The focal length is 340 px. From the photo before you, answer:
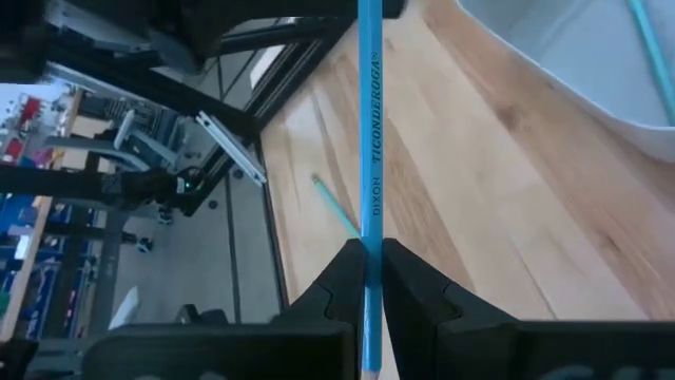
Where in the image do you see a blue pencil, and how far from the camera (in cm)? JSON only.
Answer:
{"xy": [371, 137], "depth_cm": 9.8}

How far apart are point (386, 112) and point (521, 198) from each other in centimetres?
18.5

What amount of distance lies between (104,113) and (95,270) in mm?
1436

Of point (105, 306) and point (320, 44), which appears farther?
point (105, 306)

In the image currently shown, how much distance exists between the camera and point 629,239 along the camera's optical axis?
0.213 m

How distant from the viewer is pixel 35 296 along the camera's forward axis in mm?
2631

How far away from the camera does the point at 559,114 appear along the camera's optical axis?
26.1 centimetres

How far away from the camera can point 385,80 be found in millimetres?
411

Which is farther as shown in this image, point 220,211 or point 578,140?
point 220,211

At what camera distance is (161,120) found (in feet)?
7.226

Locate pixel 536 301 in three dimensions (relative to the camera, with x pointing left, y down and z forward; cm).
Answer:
(-14.1, 7.7, 24.1)

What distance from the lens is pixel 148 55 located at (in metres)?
0.456

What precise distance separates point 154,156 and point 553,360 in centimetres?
246.5

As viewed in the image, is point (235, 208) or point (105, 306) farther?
point (105, 306)

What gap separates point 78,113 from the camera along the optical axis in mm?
2546

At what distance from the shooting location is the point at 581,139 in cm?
24.6

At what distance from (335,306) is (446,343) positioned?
0.020 m

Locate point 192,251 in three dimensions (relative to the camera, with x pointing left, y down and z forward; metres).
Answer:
(1.118, 0.456, 2.619)
